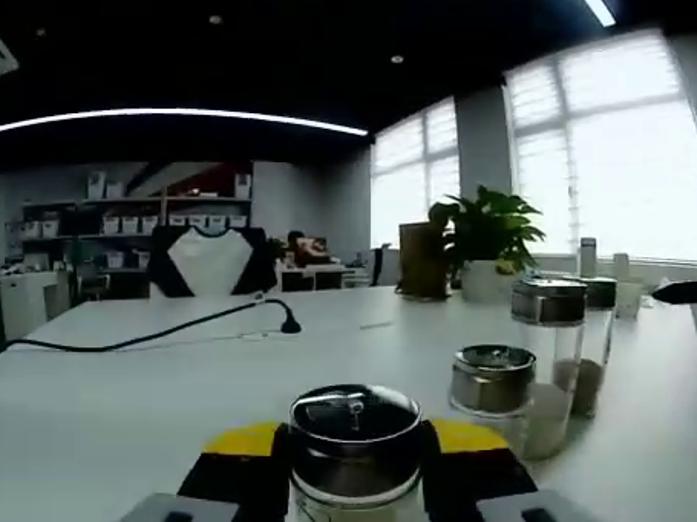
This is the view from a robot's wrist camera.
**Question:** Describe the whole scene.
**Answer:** A long white table holds several clear jars with shiny metal lids, a leafy green potted plant and a black cable with a plug. A black and white shirt is at the far end of the table, with shelves of white containers behind it. The ceiling is dark with strip lights, and bright windows are on the right.

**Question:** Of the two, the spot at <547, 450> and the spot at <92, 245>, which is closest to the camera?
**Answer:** the spot at <547, 450>

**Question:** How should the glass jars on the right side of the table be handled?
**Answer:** Grip them gently around the body and keep them upright so they don't break or spill.

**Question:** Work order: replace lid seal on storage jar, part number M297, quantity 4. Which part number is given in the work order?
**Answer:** The part number is M297.

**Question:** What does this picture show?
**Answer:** A gripper with black and yellow fingers holds a metal-lidded jar over a white table in a room with shelves and large windows.

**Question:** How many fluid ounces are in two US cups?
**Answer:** 16 fluid ounces

